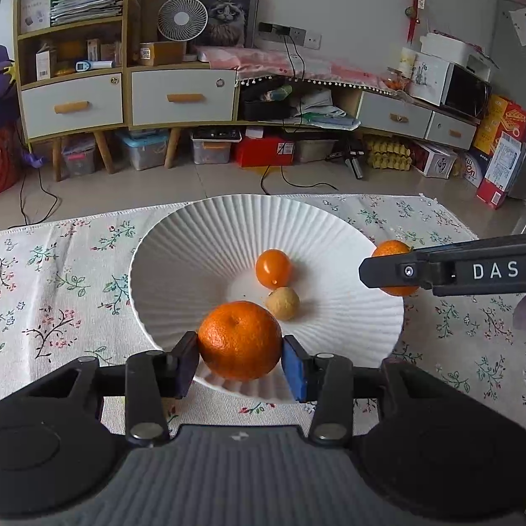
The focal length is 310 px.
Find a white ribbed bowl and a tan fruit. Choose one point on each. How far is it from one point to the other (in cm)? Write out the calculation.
White ribbed bowl: at (194, 262), depth ≈ 25.4 cm
Tan fruit: at (282, 302), depth ≈ 22.8 cm
Gap across the image ≈ 7.5 cm
Depth gap = 25.4 - 22.8 = 2.6 cm
Distance = √(gap across the image² + depth gap²) = √(7.5² + 2.6²) = 7.9 cm
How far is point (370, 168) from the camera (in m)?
1.342
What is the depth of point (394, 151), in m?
1.329
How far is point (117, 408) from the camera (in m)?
0.180
